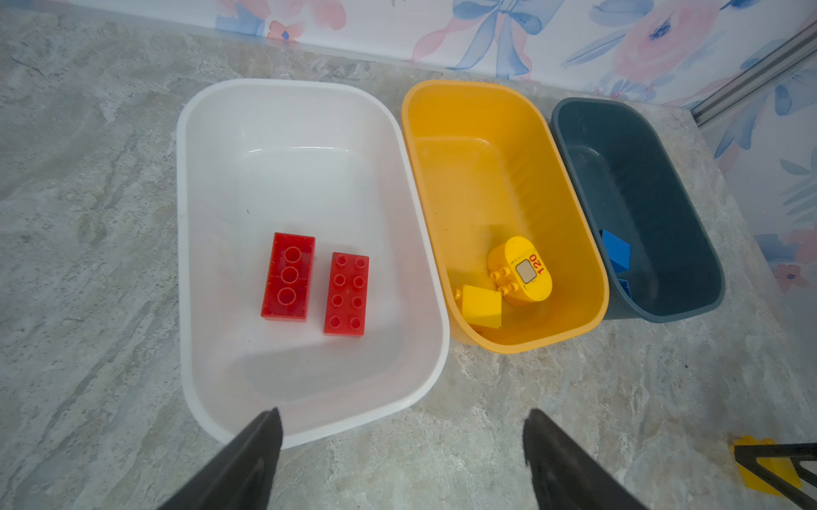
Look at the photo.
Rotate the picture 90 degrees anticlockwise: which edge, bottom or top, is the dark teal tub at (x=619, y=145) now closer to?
top

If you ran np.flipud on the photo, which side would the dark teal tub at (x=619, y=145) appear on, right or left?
right

